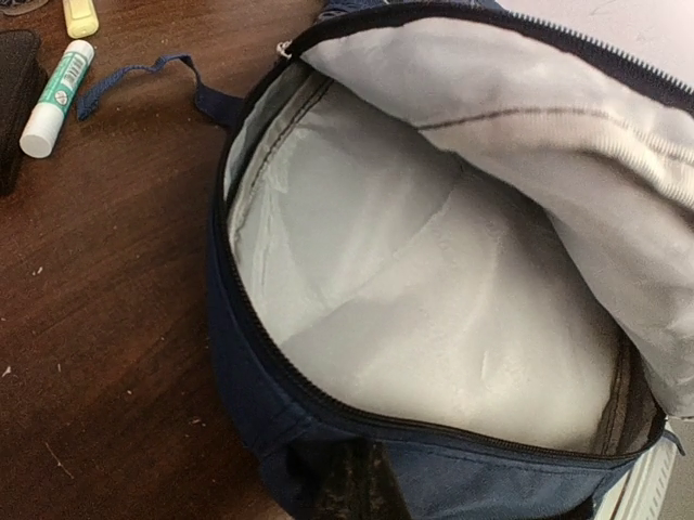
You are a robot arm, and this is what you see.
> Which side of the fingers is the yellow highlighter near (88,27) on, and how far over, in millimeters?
left: 191
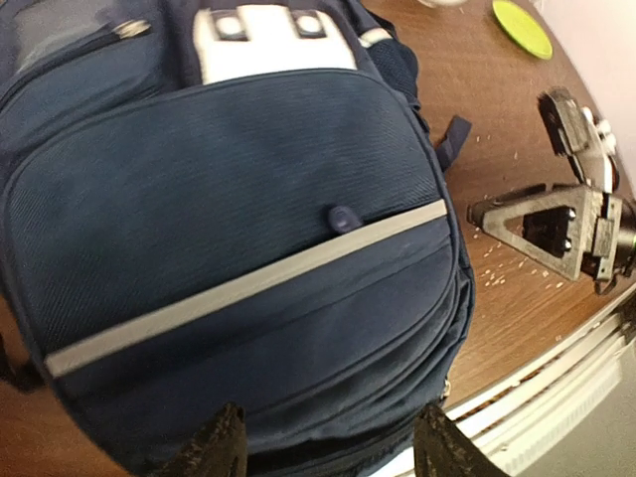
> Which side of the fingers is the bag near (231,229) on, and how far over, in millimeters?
left: 43
